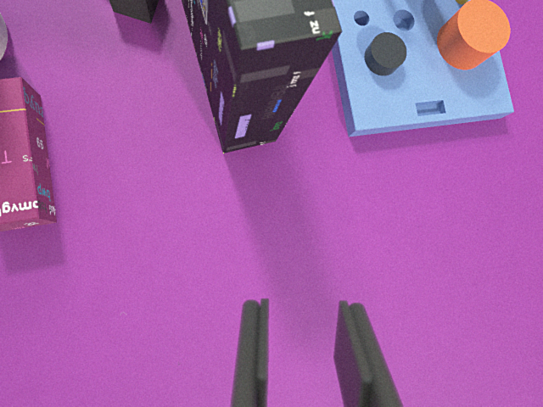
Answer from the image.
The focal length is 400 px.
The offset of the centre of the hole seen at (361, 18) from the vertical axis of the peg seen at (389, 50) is 3.4 cm.
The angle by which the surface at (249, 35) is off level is 0°.
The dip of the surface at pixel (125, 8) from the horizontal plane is 90°.
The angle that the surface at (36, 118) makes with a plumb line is 0°.
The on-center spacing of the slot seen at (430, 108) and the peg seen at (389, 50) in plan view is 5.2 cm.
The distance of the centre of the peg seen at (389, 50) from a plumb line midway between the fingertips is 19.2 cm.
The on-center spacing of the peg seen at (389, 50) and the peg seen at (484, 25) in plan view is 6.8 cm.
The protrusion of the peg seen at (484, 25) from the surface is 2.6 cm.
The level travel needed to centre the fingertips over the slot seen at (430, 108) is 18.8 cm.
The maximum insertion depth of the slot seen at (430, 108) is 0.7 cm.
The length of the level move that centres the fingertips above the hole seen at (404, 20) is 23.0 cm.
